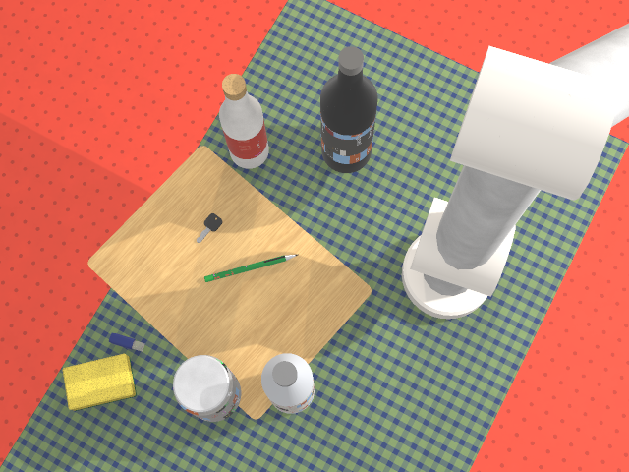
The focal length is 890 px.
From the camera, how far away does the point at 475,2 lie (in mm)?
2223

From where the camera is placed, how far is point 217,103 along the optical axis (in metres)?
2.161

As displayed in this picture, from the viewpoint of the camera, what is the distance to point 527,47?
7.174ft

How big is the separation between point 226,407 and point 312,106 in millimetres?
487

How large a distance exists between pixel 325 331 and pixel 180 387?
0.248 meters

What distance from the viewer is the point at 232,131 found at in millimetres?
1212

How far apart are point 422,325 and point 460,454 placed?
185 millimetres

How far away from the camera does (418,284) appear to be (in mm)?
1258

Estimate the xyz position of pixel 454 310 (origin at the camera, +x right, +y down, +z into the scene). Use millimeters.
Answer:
(196, 104, 1247)

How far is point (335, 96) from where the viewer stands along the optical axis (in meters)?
1.136

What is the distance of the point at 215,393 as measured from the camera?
111.8 centimetres

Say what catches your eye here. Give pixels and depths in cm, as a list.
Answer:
- jar (206, 388): 112.0 cm
- key (210, 225): 131.9 cm
- plug (126, 342): 126.6 cm
- sponge (99, 382): 123.4 cm

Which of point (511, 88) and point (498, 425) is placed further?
point (498, 425)

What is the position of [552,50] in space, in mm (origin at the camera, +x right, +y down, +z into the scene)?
(582, -453, 2183)

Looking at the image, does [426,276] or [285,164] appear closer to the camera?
[426,276]

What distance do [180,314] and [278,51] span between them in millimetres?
441

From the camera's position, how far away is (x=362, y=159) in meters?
1.307
